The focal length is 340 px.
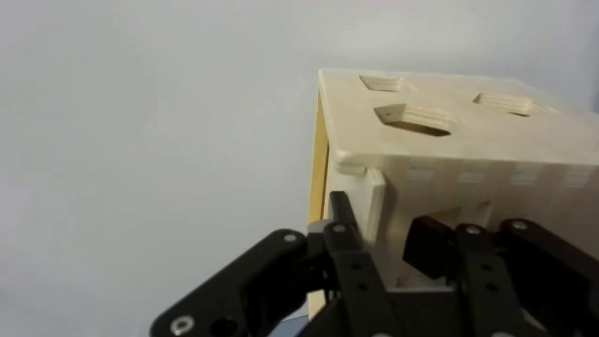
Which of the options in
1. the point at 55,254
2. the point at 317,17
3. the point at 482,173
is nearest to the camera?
the point at 482,173

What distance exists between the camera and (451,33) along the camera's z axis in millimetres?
245

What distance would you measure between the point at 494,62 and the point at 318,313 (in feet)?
0.828

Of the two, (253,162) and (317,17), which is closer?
(317,17)

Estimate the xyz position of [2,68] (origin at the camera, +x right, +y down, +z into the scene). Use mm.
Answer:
(-216, -74, 249)

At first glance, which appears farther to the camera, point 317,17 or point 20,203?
point 20,203

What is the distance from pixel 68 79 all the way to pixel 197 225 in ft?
0.606

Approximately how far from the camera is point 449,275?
0.092 meters

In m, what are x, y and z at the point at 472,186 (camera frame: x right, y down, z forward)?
(0.063, 0.006, 0.126)

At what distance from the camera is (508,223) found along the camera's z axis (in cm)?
12.3

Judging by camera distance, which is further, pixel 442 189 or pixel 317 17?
pixel 317 17

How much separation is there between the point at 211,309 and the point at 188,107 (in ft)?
0.716

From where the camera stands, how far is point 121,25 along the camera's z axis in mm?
232

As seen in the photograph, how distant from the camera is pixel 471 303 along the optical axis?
0.079 metres

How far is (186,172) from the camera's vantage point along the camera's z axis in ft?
1.058

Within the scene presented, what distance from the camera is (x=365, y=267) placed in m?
0.097

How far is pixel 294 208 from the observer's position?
36.2 cm

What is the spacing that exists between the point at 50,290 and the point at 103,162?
0.834 feet

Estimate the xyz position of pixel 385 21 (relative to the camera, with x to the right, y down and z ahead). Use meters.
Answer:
(0.058, -0.103, 0.237)

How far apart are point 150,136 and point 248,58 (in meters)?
0.113

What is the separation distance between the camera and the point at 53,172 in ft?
1.035

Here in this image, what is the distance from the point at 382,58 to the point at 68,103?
0.803 feet

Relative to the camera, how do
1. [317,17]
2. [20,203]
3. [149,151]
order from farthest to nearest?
[20,203]
[149,151]
[317,17]
